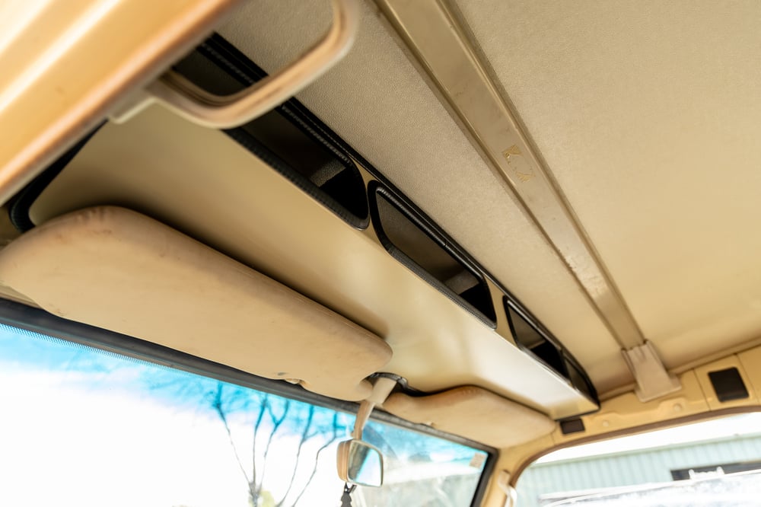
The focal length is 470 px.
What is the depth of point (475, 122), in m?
0.775
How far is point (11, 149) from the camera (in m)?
0.501
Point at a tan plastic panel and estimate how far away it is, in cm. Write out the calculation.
Location: (298, 252)
Edge pixels: (93, 138), (591, 408)
Span in pixels = √((591 − 93)² + (408 − 138)²) = 566 px
Actual span ≈ 90.0 cm
Distance from the camera = focal length × actual span ÷ span in pixels = 470 × 90.0 ÷ 566 = 74.7 cm
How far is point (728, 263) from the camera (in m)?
1.140
